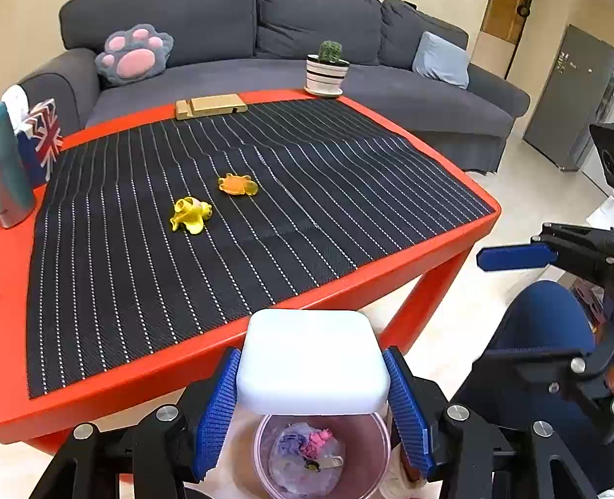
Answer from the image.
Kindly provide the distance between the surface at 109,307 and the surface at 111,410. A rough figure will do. About 83 mm
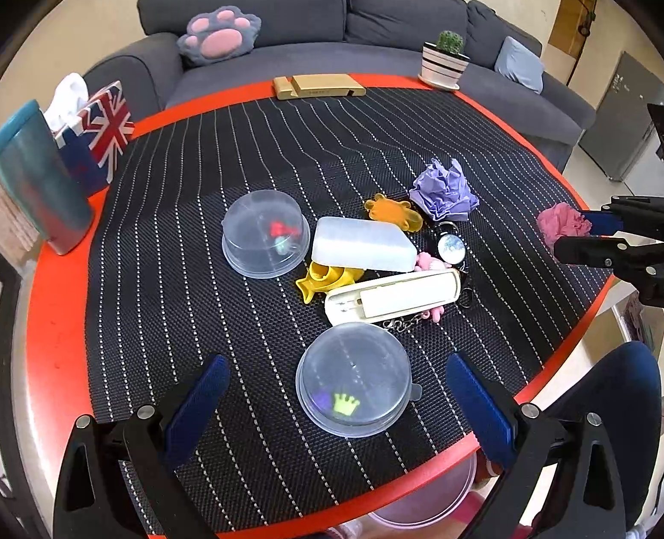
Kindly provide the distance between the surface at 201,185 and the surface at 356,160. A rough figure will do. About 137 mm
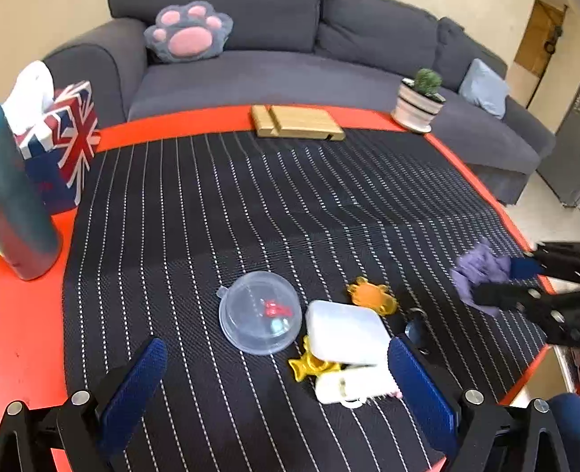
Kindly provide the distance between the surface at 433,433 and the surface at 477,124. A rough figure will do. About 1211 mm
